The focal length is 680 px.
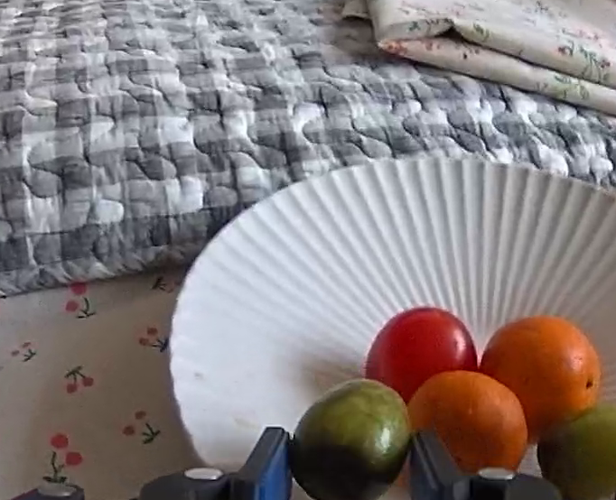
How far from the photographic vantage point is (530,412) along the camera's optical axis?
0.193 meters

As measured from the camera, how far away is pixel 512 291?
0.867 feet

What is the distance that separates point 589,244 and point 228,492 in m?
0.214

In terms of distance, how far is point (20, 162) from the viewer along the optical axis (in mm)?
279

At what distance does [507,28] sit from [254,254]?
0.721 ft

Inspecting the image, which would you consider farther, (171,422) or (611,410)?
(171,422)

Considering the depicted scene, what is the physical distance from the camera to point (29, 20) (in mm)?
425

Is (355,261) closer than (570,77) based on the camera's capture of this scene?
Yes

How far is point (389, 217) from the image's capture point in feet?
0.909

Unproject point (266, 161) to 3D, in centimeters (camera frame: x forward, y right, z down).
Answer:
(30.2, -1.9, -4.0)

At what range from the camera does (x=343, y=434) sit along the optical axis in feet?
0.453

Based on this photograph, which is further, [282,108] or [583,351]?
[282,108]

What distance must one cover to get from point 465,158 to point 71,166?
6.88 inches

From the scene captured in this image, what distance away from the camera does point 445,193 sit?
0.287 meters

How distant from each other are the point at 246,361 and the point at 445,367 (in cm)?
6.3

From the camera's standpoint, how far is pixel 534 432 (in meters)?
0.192

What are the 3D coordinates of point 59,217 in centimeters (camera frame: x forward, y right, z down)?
(27.3, -10.6, -1.4)
